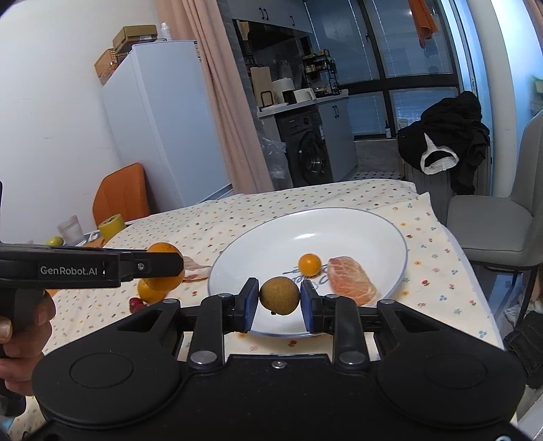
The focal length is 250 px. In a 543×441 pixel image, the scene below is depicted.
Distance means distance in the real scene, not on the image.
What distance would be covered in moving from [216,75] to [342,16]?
199.9 centimetres

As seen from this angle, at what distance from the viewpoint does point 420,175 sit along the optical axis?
1.003 meters

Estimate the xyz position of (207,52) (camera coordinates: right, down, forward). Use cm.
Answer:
(-37.9, -91.5, 107.8)

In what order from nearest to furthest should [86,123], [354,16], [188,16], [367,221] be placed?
[367,221]
[188,16]
[86,123]
[354,16]

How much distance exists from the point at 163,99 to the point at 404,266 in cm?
116.9

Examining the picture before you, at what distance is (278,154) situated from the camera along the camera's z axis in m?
1.558

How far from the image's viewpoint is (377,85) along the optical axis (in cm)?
221.1

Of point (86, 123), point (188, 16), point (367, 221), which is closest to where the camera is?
point (367, 221)

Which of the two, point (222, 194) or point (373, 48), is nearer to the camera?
point (222, 194)

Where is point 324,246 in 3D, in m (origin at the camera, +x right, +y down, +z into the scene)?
(0.056, 0.026, 0.308)

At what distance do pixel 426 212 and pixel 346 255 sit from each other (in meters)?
0.147

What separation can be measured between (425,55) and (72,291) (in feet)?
9.580

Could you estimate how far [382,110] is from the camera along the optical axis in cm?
234.4

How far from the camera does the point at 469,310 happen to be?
0.165 m

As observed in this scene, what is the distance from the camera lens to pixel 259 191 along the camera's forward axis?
142.5 centimetres

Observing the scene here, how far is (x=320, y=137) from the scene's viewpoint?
2017 mm

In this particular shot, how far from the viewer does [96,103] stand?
3.619ft

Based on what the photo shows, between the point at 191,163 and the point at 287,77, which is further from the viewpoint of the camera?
the point at 287,77

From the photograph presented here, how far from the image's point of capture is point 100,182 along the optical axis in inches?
47.89

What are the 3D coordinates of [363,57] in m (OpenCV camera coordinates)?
(0.896, -1.768, 2.153)

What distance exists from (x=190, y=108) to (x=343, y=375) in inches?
50.58

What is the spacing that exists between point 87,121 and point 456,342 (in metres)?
1.694

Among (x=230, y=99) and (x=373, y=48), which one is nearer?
(x=230, y=99)
